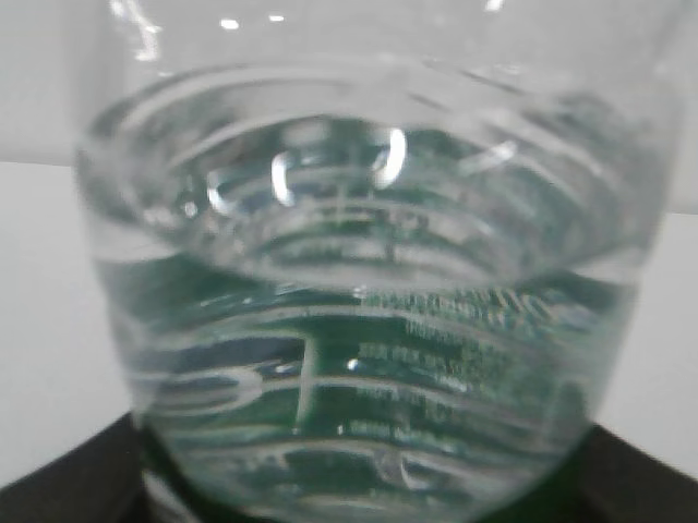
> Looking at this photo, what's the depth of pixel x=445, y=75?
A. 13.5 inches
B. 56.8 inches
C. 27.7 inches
A
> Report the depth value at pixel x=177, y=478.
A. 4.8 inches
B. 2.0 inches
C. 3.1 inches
C
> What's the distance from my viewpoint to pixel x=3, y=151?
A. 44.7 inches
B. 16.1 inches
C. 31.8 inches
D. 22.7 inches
D
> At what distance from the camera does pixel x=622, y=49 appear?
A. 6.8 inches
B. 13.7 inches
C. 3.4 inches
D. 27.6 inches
B
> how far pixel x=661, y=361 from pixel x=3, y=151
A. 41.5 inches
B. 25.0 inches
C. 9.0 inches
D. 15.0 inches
B
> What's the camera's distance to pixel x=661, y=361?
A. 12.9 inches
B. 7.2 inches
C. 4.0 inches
A
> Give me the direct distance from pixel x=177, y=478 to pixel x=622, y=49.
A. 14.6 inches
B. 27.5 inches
A
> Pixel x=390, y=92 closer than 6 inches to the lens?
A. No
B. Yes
A
